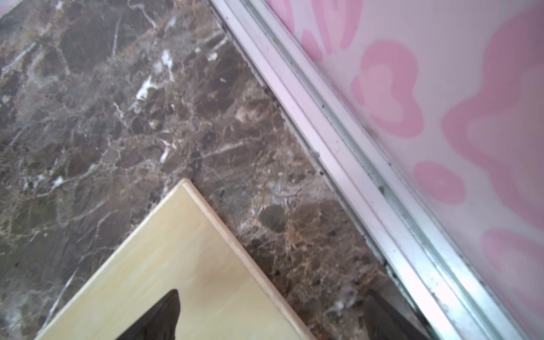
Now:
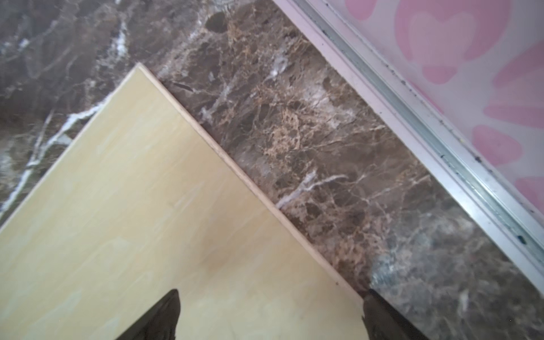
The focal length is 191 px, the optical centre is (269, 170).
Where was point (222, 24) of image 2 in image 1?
[279, 222]
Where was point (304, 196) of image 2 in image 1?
out of view
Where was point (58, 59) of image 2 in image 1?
[90, 211]
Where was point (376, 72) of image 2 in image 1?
[446, 262]
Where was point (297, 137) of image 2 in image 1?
out of view
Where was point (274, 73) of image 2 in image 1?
[338, 307]
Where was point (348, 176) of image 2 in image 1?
out of view
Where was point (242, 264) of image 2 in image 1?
out of view
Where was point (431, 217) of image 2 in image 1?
out of view
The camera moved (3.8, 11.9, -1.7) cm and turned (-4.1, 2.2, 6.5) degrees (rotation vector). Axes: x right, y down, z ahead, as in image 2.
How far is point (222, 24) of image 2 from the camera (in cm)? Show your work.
Same point in image 1: (279, 222)
Lens distortion: small, but non-square pixels can throw off triangulation
Depth by eye ≈ 13.7 cm
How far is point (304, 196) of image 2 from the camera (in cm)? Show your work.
Same point in image 1: out of view, so can't triangulate
Depth by eye ≈ 11.9 cm
